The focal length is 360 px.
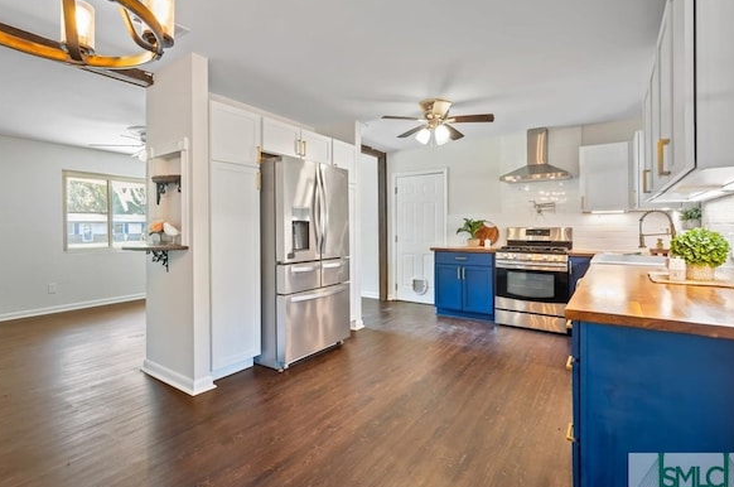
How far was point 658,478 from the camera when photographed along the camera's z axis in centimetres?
124

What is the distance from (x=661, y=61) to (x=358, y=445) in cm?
254

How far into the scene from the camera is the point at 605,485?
1307 millimetres

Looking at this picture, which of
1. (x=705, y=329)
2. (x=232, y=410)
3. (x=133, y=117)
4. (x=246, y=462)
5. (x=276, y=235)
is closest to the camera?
(x=705, y=329)

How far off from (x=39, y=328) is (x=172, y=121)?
3.55 metres

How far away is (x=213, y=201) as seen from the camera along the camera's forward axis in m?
2.77

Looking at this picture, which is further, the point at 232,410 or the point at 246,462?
the point at 232,410

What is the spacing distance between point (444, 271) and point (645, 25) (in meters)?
3.19

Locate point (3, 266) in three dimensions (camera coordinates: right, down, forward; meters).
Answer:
(-4.83, 0.31, 4.61)

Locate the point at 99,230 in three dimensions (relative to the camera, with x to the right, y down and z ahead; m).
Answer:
(-4.34, -0.22, 5.67)

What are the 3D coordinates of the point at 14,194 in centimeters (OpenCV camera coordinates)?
(-478, -66, 471)

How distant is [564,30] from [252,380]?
3356 mm

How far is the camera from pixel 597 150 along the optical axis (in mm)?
4191

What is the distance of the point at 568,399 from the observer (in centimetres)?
254

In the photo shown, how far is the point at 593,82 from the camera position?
3.26m

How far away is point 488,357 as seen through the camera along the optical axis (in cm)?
339

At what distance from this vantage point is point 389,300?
6.01 meters

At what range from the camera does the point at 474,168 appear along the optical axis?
532cm

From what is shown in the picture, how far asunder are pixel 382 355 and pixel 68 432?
235 centimetres

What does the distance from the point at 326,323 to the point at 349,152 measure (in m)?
2.02

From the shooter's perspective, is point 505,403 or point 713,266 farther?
point 505,403

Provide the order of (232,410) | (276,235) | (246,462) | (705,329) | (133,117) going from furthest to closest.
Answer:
(133,117) > (276,235) > (232,410) > (246,462) > (705,329)

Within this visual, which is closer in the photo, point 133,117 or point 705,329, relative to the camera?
point 705,329
